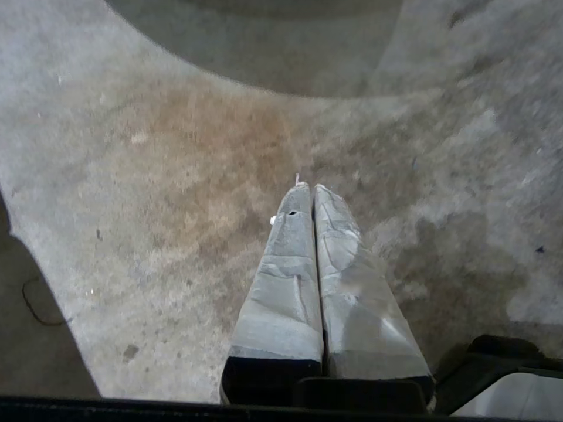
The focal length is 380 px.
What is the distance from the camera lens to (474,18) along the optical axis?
2.172ft

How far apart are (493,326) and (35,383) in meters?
0.713

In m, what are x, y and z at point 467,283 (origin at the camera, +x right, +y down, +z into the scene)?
(0.294, 0.115, 0.604)

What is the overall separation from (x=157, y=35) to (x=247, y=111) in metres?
0.204

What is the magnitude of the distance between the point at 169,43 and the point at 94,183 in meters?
0.265

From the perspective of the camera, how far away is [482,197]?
622mm

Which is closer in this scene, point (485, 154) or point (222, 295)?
point (222, 295)

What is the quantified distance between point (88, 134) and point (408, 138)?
0.526 metres

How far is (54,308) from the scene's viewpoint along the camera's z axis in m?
0.582

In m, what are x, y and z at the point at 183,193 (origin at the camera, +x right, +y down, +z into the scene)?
(-0.159, -0.029, 0.610)

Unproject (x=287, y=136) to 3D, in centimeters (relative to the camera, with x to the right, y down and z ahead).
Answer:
(0.9, -12.2, 62.5)

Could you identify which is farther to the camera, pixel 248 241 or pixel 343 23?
pixel 343 23

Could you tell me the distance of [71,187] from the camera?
607 millimetres

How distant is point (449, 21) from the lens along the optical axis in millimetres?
660

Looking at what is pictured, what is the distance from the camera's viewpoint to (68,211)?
60.2 cm

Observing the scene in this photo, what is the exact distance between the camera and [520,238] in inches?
24.22

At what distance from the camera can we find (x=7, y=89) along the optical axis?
0.626 meters

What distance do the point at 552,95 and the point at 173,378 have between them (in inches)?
30.42

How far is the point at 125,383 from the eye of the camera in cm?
57.0

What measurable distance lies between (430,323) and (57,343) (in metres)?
0.580
